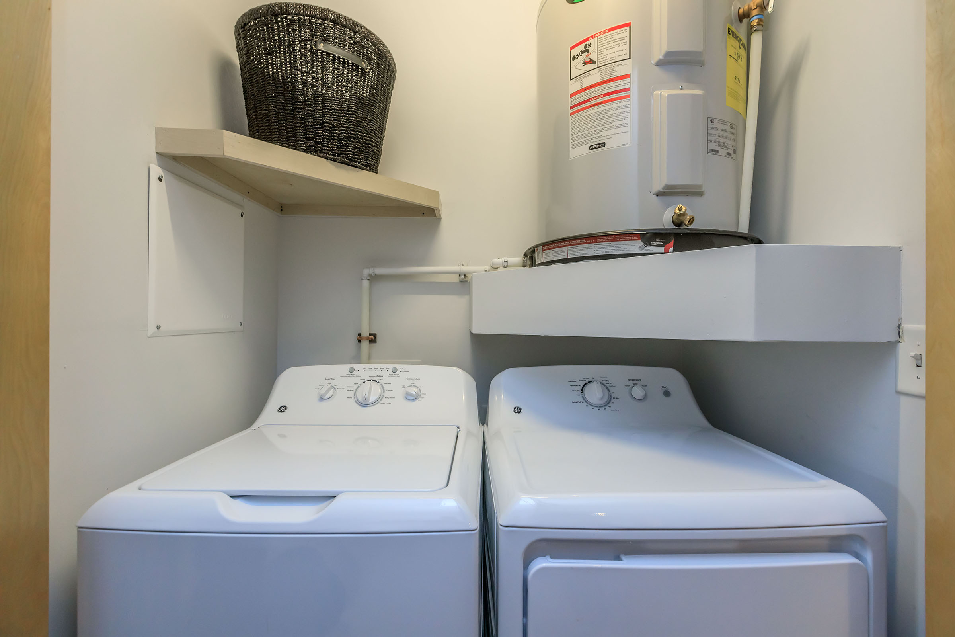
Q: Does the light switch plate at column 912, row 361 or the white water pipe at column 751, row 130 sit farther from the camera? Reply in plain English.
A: The white water pipe sits farther back.
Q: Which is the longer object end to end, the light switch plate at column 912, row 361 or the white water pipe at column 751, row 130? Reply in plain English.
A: I'd go with the white water pipe.
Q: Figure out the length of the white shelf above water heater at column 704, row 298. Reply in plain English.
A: 76.0 centimeters or so.
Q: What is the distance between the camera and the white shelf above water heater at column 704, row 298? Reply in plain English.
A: The camera is 87.2 centimeters from the white shelf above water heater at column 704, row 298.
